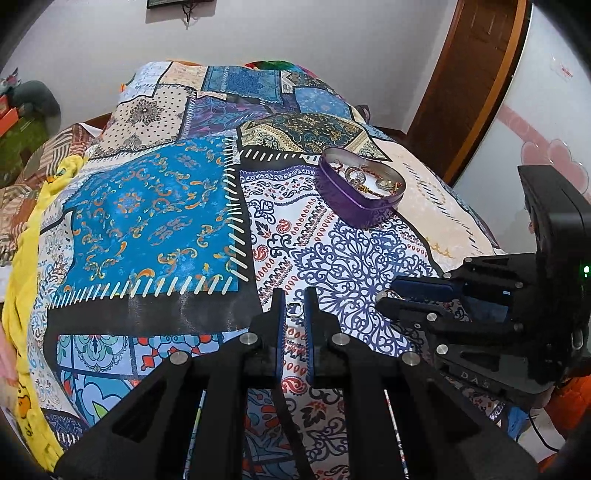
Work out how far the purple heart tin is from the camera's viewpoint. Answer: 187 millimeters
Quick check: width of the purple heart tin? Answer: 88 millimeters
At what distance from the camera does the bed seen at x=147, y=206 appear? Answer: 198 millimeters
